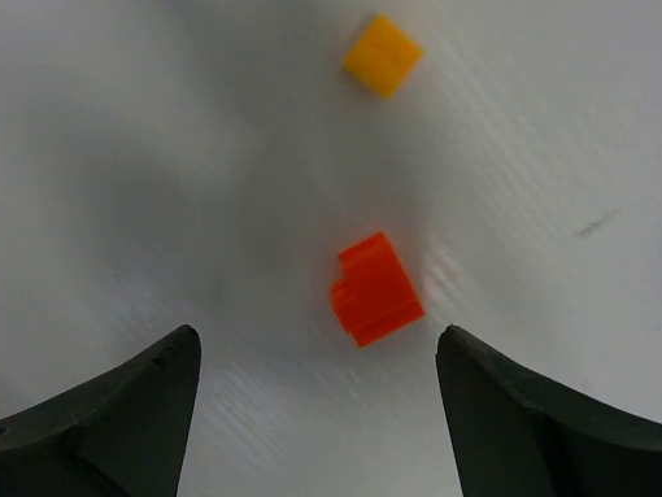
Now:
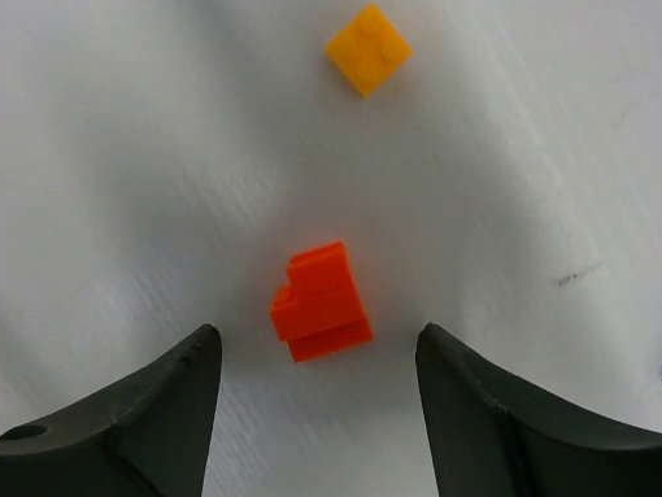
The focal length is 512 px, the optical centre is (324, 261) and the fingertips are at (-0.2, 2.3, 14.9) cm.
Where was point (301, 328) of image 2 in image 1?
[363, 319]
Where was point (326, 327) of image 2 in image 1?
[385, 314]
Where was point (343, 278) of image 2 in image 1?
[393, 269]
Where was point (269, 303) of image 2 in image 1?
[324, 298]
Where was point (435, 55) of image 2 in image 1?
[442, 50]
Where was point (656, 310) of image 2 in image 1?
out of view
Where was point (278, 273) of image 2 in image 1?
[329, 270]
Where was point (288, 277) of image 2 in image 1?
[343, 274]
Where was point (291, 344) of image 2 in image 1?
[355, 333]
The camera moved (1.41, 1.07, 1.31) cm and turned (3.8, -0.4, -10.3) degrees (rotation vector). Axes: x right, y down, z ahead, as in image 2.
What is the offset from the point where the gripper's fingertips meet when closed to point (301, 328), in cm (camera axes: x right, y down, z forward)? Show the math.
Same point in image 1: (363, 319)
Lens distortion: small
Without the rotation = (363, 319) rotated by (-3.8, 0.4, 10.3) degrees = (353, 360)
Shift in x = 353 − 301 = 52 px
Pixels from centre = 353 − 324 = 29 px
Depth = (focal length × move right − pixels from centre × move ahead) ÷ shift = (512 × 1.41 − 29 × 1.31) ÷ 52 = (721.92 − 37.99) ÷ 52 = 683.93 ÷ 52 = 13.2 cm
Right of the camera = (x − centre x) × depth ÷ focal length = (301 − 324) × 13.2 ÷ 512 = -0.6 cm
Down from the camera = (y − centre y) × depth ÷ focal length = (328 − 261) × 13.2 ÷ 512 = 1.7 cm
From the fingertips = (right, down, depth) − fingertips = (-0.6, 1.7, 13.2) − (-0.2, 2.3, 14.9) = (-0.4, -0.6, -1.7) cm
Is that point where the fingertips would close? maybe
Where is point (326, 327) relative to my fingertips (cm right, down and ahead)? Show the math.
Same point in image 1: (385, 314)
Lens distortion: small
Without the rotation = (385, 314) rotated by (-3.8, 0.4, 10.3) degrees = (376, 359)
Shift in x = 376 − 326 = 50 px
Pixels from centre = 376 − 324 = 52 px
Depth = (focal length × move right − pixels from centre × move ahead) ÷ shift = (512 × 1.41 − 52 × 1.31) ÷ 50 = (721.92 − 68.12) ÷ 50 = 653.8 ÷ 50 = 13.1 cm
Right of the camera = (x − centre x) × depth ÷ focal length = (326 − 324) × 13.1 ÷ 512 = 0.1 cm
Down from the camera = (y − centre y) × depth ÷ focal length = (327 − 261) × 13.1 ÷ 512 = 1.7 cm
From the fingertips = (right, down, depth) − fingertips = (0.1, 1.7, 13.1) − (-0.2, 2.3, 14.9) = (0.3, -0.6, -1.8) cm
Is that point where the fingertips would close? maybe
